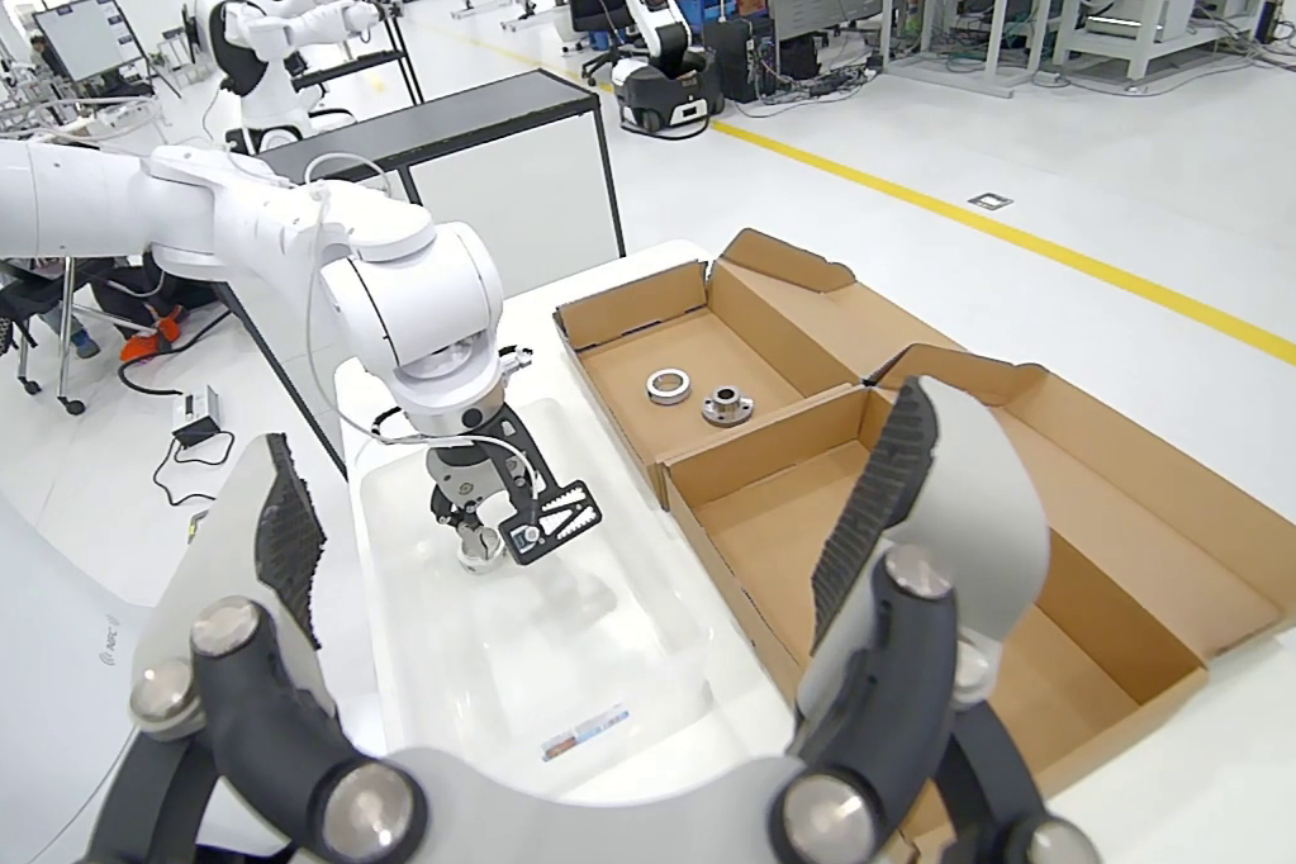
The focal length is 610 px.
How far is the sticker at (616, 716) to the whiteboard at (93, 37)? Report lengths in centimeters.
roughly 579.9 cm

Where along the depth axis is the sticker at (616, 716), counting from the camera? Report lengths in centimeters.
It's 44.2 cm away.

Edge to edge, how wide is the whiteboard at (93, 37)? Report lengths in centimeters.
roughly 51.1 cm

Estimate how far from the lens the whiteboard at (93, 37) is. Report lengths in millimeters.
The depth is 4054 mm.

